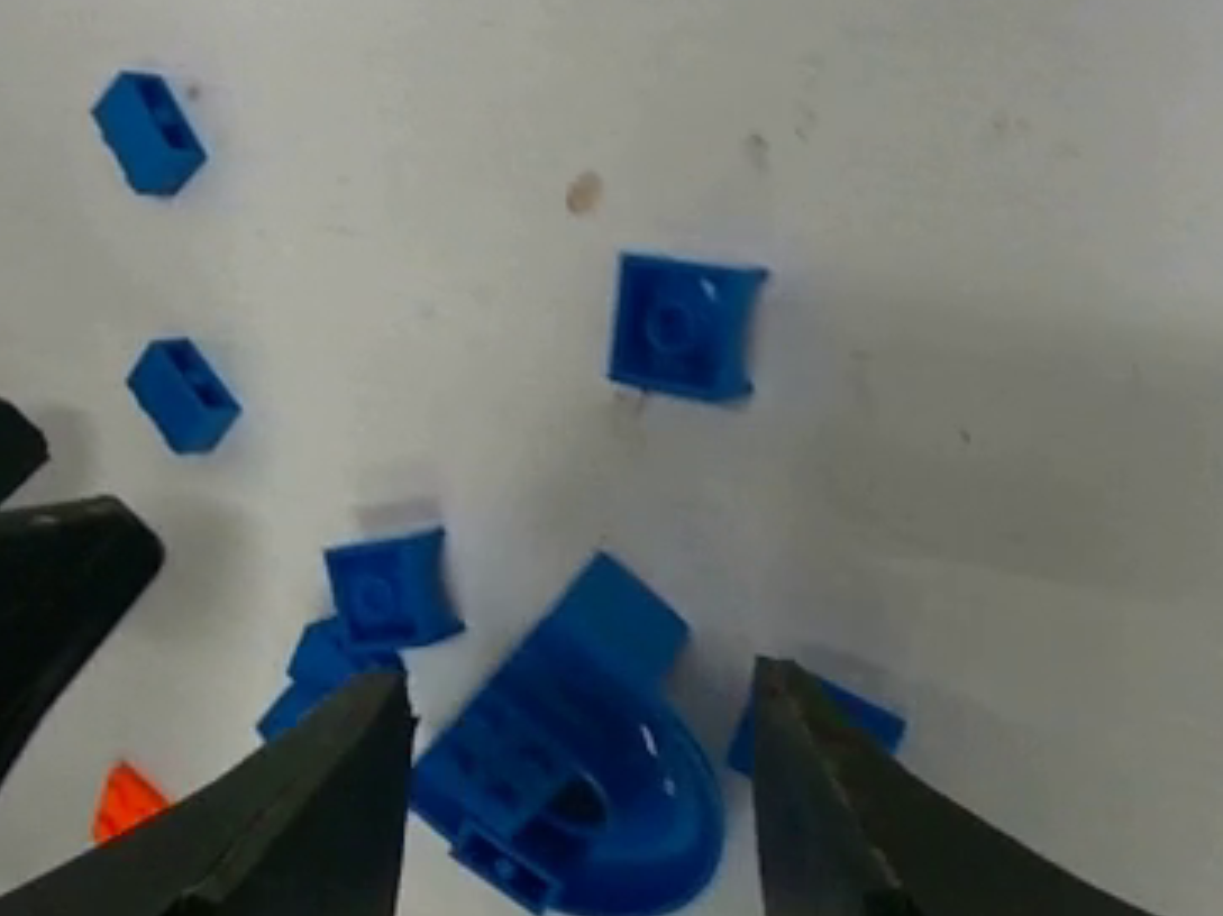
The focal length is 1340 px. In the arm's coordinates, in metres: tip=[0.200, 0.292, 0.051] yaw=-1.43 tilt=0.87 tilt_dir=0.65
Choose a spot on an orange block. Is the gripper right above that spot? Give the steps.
Orange block: pixel (129, 782)
Spot straight below the gripper: (687, 645)
Offset right in the image ≈ -0.113 m
Offset up in the image ≈ -0.037 m
Image right, in the arm's axes = (cos(yaw), sin(yaw)) = (cos(-1.43), sin(-1.43)) = (0.140, -0.990)
Image up, in the arm's axes = (-sin(yaw), cos(yaw)) = (0.990, 0.140)
Move = offset right × image right + offset up × image up = -0.113 × (0.140, -0.990) + (-0.037) × (0.990, 0.140) = (-0.052, 0.107) m
Target = tip + move = (0.200, 0.292) + (-0.052, 0.107) = (0.148, 0.399) m
Length of the move = √((-0.052)² + 0.107²) = 0.119 m
Lined up (within 0.02 m)? 0.119 ≥ 0.02, so no
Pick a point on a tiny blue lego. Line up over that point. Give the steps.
Tiny blue lego: pixel (682, 311)
Spot straight below the gripper: (687, 645)
Offset right in the image ≈ 0.003 m
Offset up in the image ≈ 0.043 m
Image right, in the arm's axes = (cos(yaw), sin(yaw)) = (cos(-1.43), sin(-1.43)) = (0.140, -0.990)
Image up, in the arm's axes = (-sin(yaw), cos(yaw)) = (0.990, 0.140)
Move = offset right × image right + offset up × image up = 0.003 × (0.140, -0.990) + 0.043 × (0.990, 0.140) = (0.043, 0.003) m
Target = tip + move = (0.200, 0.292) + (0.043, 0.003) = (0.243, 0.295) m
Length of the move = √(0.043² + 0.003²) = 0.043 m
Lined up before moving (within 0.02 m)? 0.043 ≥ 0.02, so no
